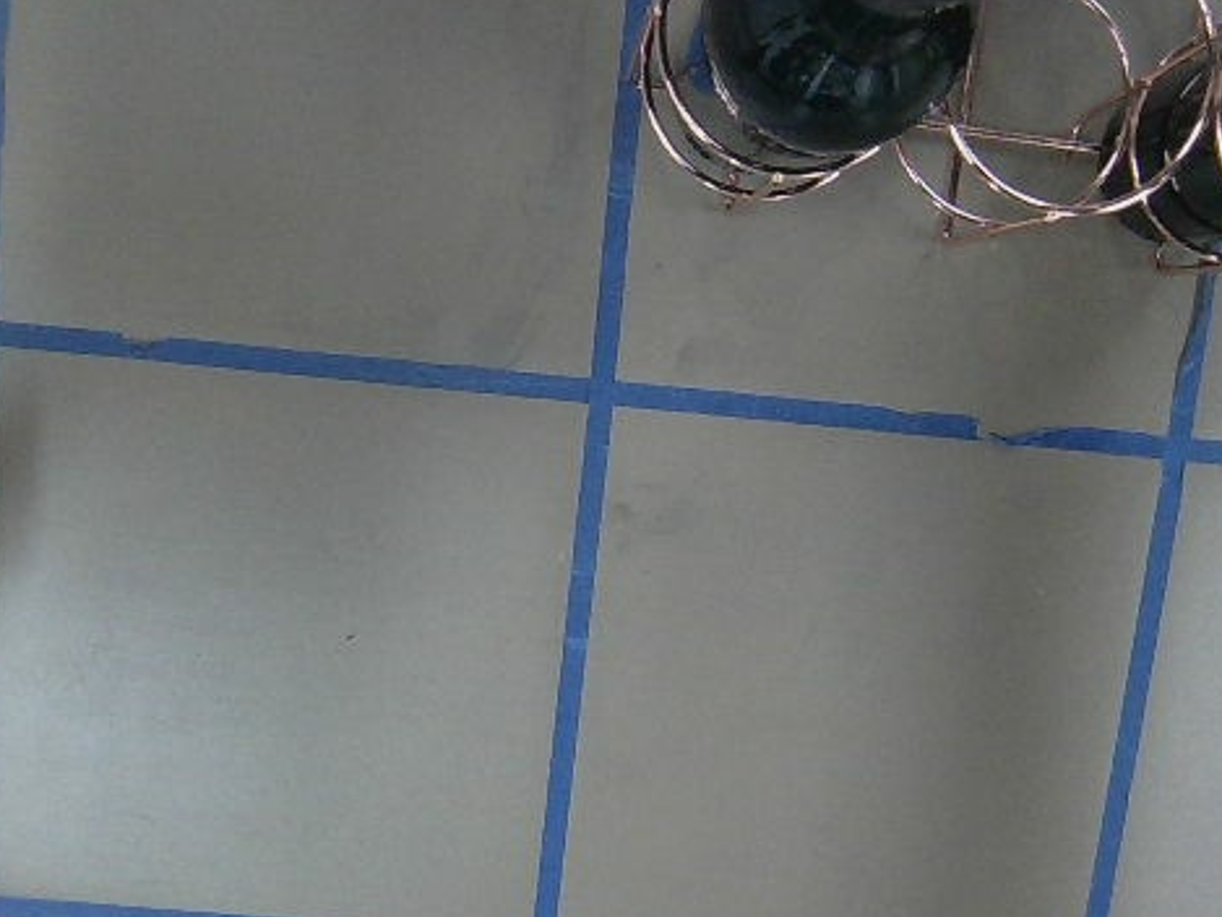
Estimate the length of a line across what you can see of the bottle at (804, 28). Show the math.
Real size ≈ 6.8 cm
Opposite edges: (704, 28), (973, 28)
Size in the image = 973 − 704 = 269 px
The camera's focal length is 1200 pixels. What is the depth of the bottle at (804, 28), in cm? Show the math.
Distance from the camera = focal length × real size ÷ size in the image = 1200 × 6.8 ÷ 269 = 30.3 cm
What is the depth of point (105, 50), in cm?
45.6
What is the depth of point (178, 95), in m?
0.46
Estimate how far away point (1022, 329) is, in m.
0.48
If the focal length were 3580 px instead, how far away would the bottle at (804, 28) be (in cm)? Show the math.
Distance from the camera = focal length × real size ÷ size in the image = 3580 × 6.8 ÷ 269 = 90.5 cm
